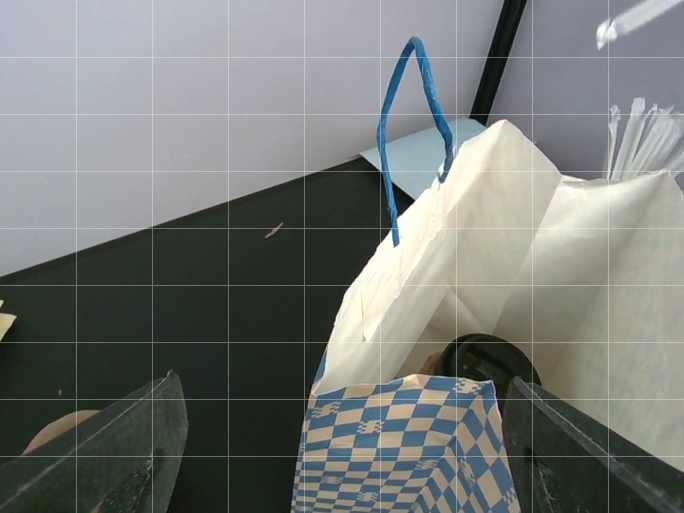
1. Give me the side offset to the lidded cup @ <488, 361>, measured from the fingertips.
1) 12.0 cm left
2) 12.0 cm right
2) 12.0 cm right
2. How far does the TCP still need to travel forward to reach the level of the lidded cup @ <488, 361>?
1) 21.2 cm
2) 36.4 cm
1) 21.2 cm
